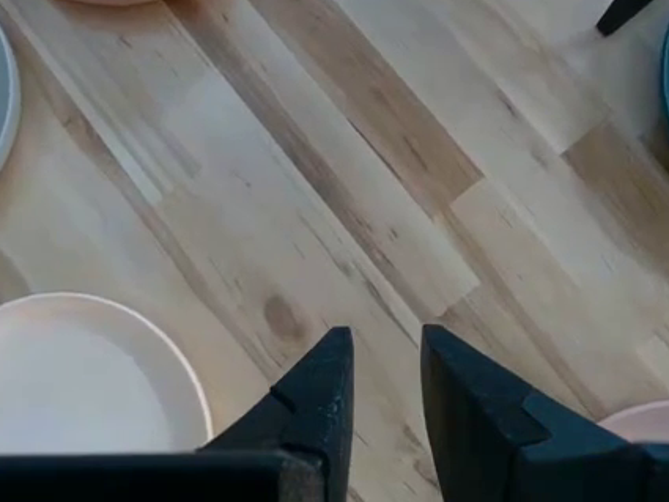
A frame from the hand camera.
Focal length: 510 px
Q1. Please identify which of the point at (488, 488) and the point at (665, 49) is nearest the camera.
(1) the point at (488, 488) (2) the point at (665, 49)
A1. (1) the point at (488, 488)

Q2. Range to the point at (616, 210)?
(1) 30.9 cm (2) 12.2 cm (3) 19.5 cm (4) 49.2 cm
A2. (1) 30.9 cm

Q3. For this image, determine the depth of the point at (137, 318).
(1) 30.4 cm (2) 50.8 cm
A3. (1) 30.4 cm

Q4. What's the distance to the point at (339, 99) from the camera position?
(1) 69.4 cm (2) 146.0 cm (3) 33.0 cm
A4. (3) 33.0 cm

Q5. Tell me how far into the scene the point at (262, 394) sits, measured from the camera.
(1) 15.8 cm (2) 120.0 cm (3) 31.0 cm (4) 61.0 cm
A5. (3) 31.0 cm

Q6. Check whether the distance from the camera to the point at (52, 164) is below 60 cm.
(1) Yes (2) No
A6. (1) Yes

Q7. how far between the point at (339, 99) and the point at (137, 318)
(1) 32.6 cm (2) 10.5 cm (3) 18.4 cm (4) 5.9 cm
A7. (3) 18.4 cm

